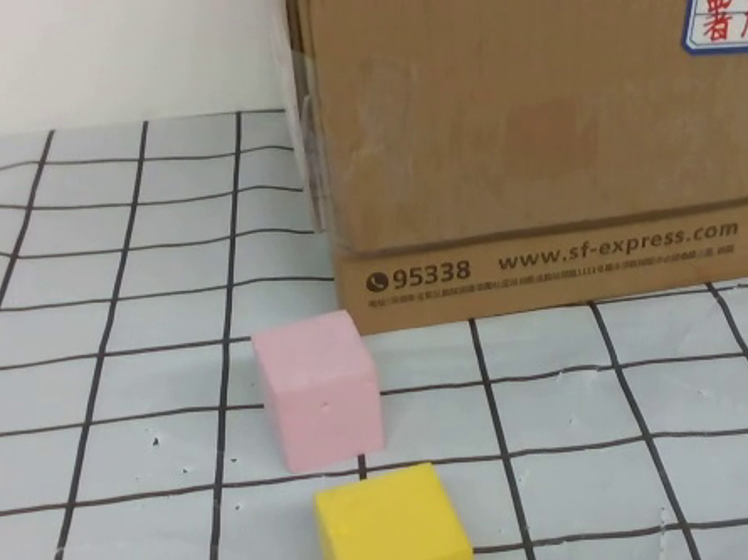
- Which is at a greater distance from the camera, the yellow cube at column 392, row 537 or the pink cube at column 318, row 369? Reply in plain English.
- From the camera's viewpoint, the farther of the yellow cube at column 392, row 537 and the pink cube at column 318, row 369 is the pink cube.
- Would a ruler show the pink cube at column 318, row 369 as wider than 6.4 cm?
- No.
